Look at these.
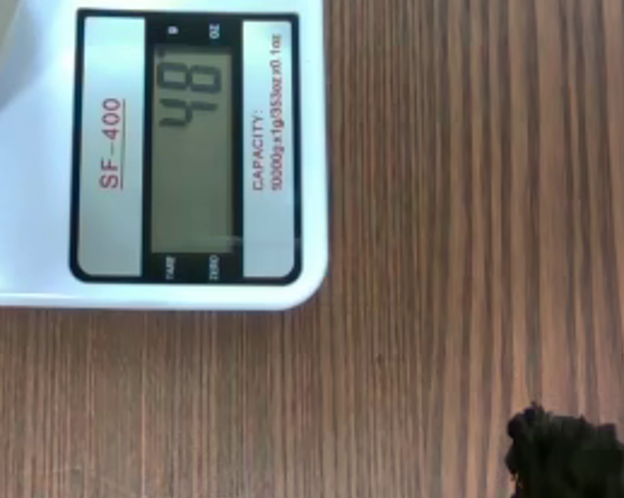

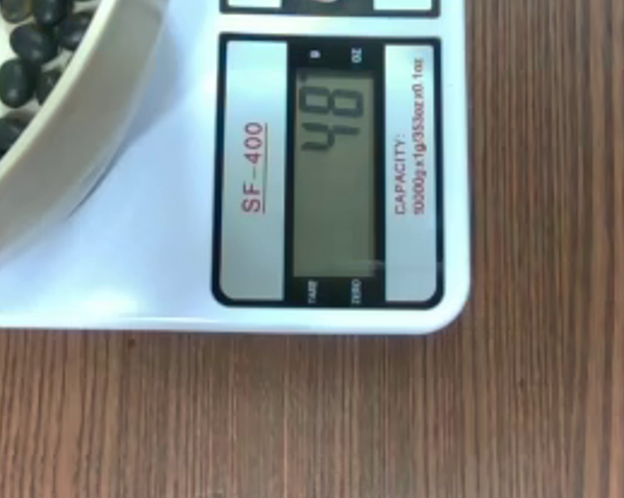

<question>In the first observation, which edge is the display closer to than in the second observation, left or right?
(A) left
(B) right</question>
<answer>A</answer>
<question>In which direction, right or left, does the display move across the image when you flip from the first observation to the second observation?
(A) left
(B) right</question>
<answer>B</answer>
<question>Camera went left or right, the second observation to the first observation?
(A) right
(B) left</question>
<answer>A</answer>
